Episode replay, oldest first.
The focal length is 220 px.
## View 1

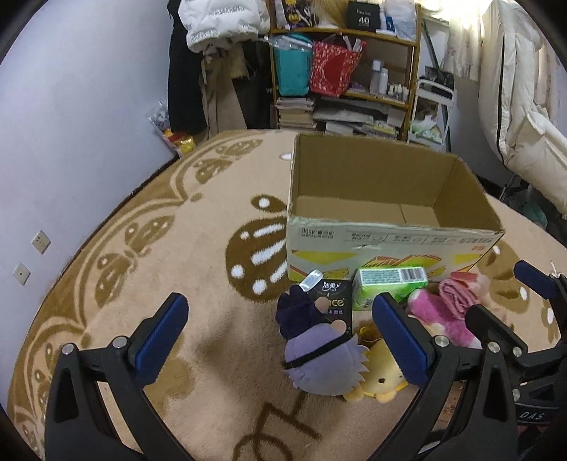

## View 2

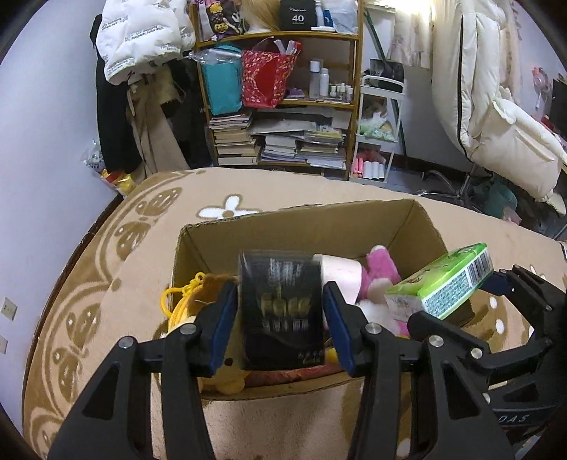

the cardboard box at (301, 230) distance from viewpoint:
0.212 meters
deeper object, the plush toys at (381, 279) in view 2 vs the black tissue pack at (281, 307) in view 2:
the plush toys
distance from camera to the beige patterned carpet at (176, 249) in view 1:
0.283 meters
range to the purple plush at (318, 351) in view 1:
0.147 meters
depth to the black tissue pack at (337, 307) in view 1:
0.204 meters
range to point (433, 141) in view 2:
1.001 meters
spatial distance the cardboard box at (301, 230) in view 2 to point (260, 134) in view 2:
0.875 meters
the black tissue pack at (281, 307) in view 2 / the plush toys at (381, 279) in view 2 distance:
0.152 meters
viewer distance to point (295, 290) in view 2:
0.104 meters
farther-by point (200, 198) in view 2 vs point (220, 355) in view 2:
0.317 meters
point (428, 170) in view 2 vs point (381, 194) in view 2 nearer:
point (381, 194) in view 2
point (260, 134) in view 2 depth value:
0.954 meters
